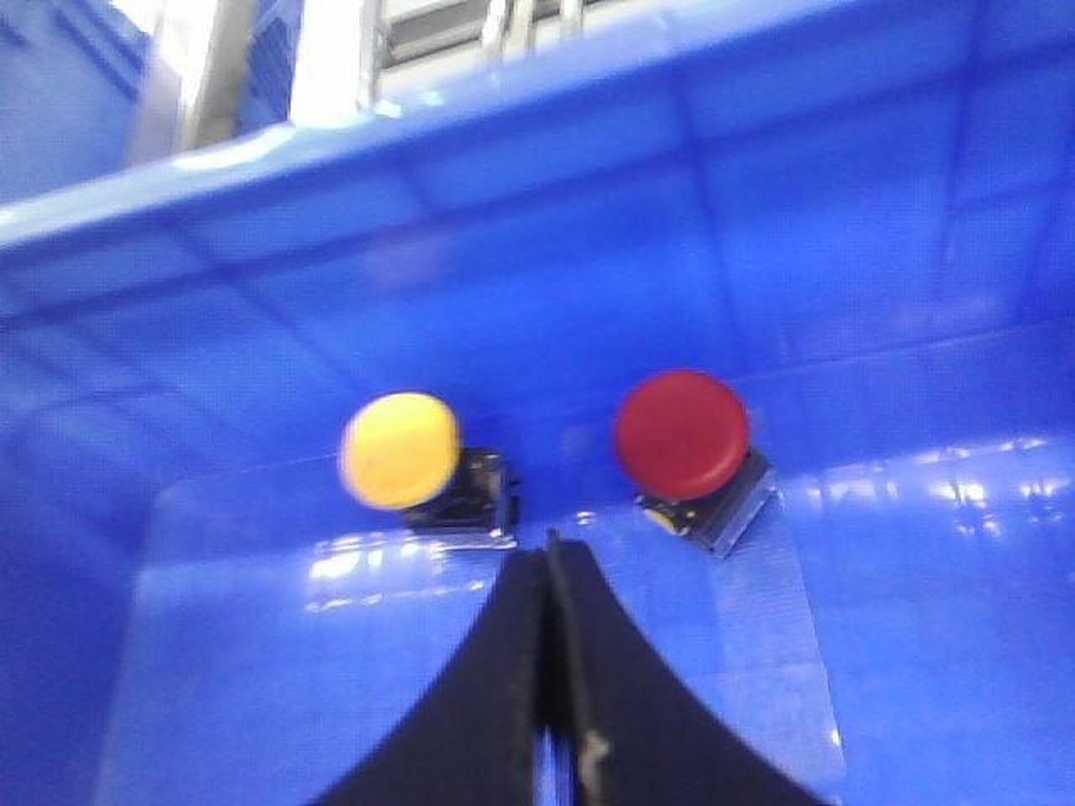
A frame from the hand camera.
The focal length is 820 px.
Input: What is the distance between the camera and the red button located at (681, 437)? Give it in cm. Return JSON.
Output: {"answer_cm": 22}
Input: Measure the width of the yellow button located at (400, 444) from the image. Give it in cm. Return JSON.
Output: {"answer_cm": 4}
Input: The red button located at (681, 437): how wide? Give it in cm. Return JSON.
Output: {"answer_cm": 4}
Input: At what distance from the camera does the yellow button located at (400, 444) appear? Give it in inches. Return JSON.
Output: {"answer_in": 10}
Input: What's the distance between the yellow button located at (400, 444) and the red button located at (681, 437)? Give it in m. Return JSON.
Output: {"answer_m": 0.08}
